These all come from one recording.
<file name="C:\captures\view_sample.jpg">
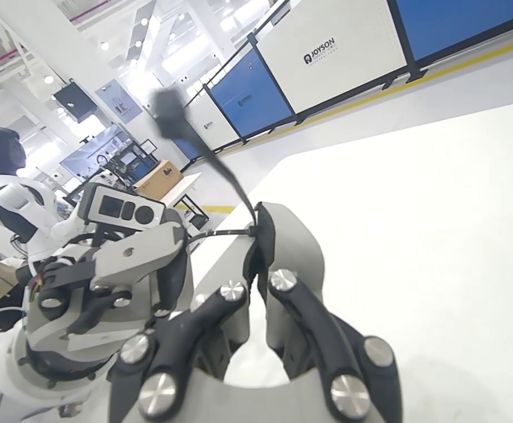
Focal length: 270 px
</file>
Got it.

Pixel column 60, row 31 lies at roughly 14 ft from the camera.
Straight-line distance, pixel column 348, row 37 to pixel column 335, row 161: 7 ft.
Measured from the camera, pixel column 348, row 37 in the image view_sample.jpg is 7 ft away.
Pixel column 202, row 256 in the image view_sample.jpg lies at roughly 2 ft from the camera.
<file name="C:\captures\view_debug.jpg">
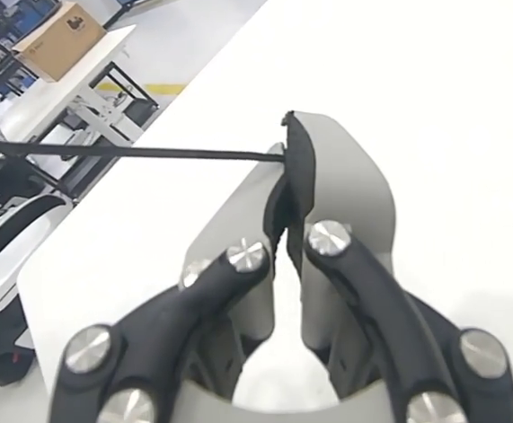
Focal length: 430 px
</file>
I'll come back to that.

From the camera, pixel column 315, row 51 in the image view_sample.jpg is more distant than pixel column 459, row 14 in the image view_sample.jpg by 2 ft.
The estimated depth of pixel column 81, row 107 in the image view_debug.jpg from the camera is 5 ft.
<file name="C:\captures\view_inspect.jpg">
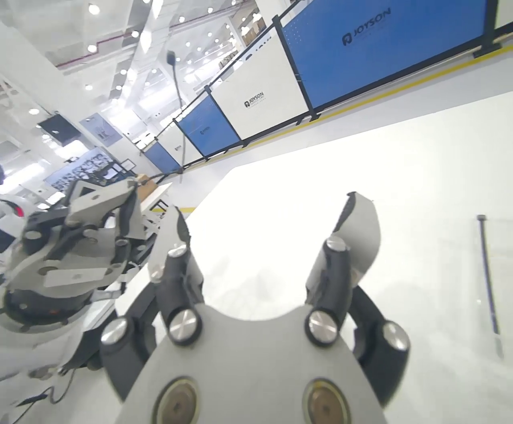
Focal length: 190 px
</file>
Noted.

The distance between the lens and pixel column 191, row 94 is 17 ft.
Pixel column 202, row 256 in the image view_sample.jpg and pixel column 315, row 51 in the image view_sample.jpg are 8 ft apart.
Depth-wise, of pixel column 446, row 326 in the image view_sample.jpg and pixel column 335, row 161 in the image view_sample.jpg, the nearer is pixel column 446, row 326 in the image view_sample.jpg.
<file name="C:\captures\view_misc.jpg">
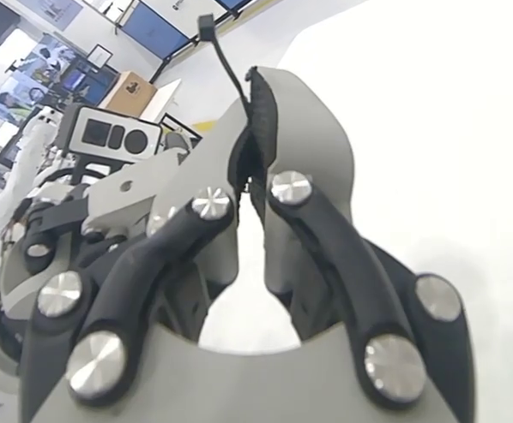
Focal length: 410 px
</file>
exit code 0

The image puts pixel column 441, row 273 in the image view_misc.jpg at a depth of 1 ft.
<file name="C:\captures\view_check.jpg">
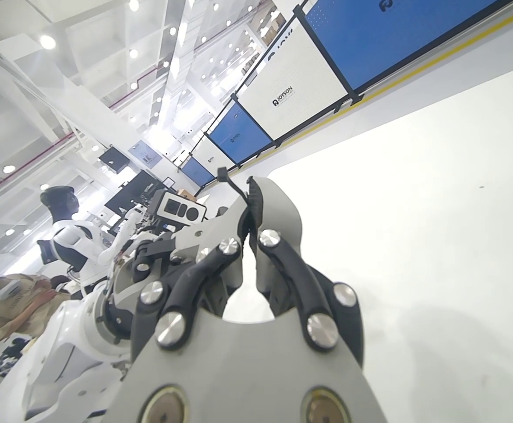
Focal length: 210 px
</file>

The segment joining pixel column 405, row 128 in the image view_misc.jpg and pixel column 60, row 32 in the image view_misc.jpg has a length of 18 ft.
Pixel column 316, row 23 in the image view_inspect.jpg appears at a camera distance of 6 ft.
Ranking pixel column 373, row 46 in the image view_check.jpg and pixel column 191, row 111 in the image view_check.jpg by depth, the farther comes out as pixel column 191, row 111 in the image view_check.jpg.
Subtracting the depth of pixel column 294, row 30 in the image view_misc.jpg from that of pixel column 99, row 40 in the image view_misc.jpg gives 8 ft.
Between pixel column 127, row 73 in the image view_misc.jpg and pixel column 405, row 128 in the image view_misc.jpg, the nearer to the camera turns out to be pixel column 405, row 128 in the image view_misc.jpg.
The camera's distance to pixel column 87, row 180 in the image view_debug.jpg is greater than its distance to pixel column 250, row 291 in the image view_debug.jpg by 7 ft.
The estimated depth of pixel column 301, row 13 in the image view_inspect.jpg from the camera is 6 ft.
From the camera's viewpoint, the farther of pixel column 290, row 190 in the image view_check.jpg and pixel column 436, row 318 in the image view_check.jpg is pixel column 290, row 190 in the image view_check.jpg.
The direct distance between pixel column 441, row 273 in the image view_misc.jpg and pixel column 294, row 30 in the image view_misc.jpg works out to 8 ft.
